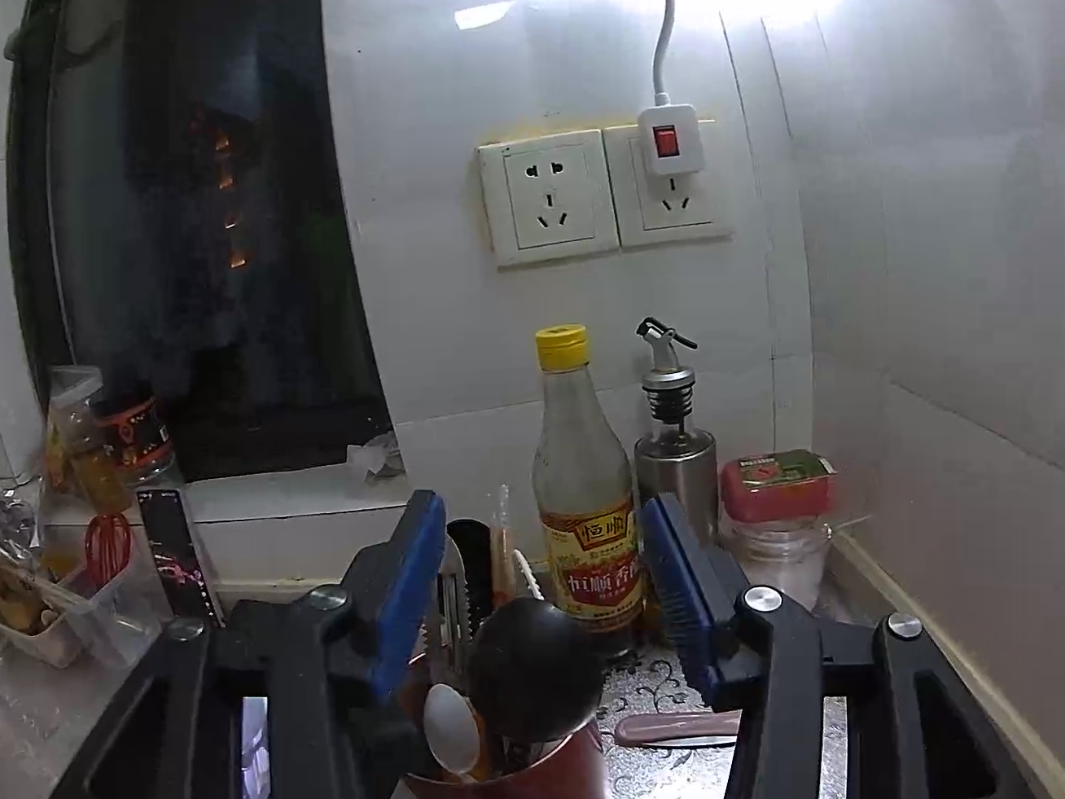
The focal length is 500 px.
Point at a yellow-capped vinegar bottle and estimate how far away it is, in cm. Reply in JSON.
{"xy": [588, 489], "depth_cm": 30.7}
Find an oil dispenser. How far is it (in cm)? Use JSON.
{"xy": [677, 448], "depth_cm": 31.8}
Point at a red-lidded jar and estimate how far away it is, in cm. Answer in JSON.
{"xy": [775, 513], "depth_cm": 31.8}
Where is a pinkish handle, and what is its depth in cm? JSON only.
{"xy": [681, 729], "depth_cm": 25.3}
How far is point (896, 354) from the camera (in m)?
0.262
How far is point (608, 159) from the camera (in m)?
0.328
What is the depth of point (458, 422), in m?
0.375
